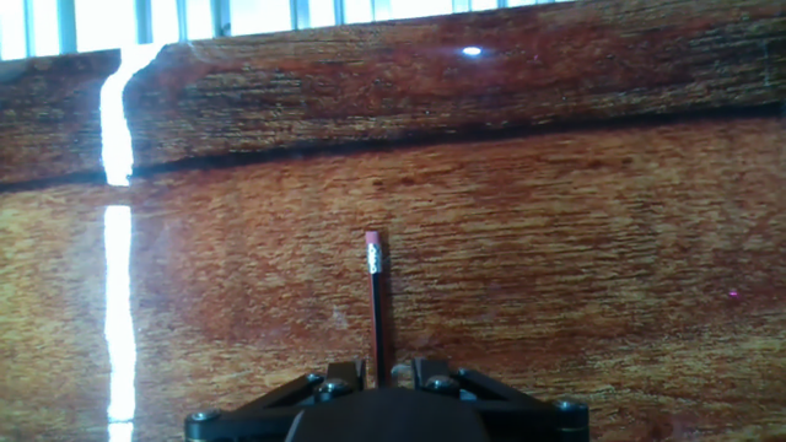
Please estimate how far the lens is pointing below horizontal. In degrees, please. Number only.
86
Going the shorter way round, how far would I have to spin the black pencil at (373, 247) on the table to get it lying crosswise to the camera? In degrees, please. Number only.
87
